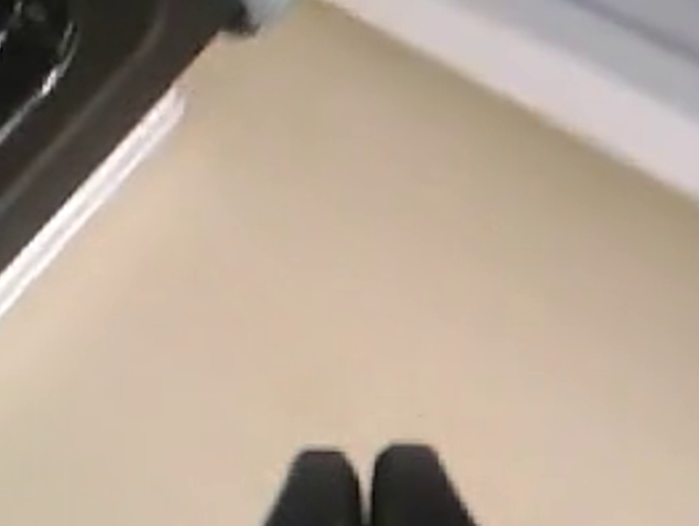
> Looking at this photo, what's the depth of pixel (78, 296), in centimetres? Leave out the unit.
31.6
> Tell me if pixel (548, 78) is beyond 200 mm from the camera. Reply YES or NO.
YES
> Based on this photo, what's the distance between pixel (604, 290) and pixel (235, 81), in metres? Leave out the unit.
0.109
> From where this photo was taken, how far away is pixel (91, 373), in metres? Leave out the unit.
0.309
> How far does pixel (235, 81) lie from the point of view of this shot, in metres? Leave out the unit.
0.335
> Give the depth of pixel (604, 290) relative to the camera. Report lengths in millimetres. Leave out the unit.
299
